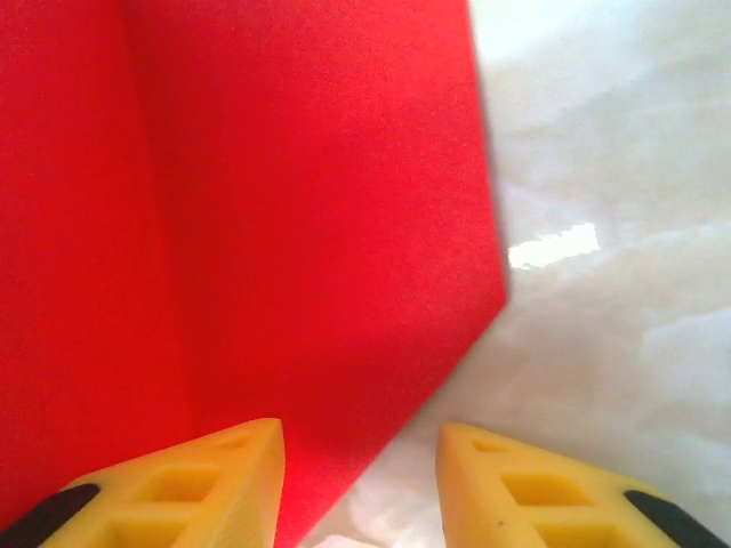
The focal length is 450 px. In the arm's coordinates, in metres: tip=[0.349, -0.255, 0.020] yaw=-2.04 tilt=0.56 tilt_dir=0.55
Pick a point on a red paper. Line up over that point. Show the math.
Red paper: at (320, 206)
Where the gripper would land: (367, 436)
Offset right in the image: about -0.011 m
Offset up in the image: about 0.049 m
Image right, in the arm's axes = (cos(yaw), sin(yaw)) = (cos(-2.04), sin(-2.04)) = (-0.452, -0.892)
Image up, in the arm's axes = (-sin(yaw), cos(yaw)) = (0.892, -0.452)
Move = offset right * image right + offset up * image up = -0.011 * (-0.452, -0.892) + 0.049 * (0.892, -0.452) = (0.049, -0.012) m
Target = tip + move = (0.349, -0.255) + (0.049, -0.012) = (0.398, -0.267) m
Distance to move = sqrt(0.049^2 + (-0.012)^2) = 0.050 m
Lined up already (within 0.02 m)? 0.050 >= 0.02, so no
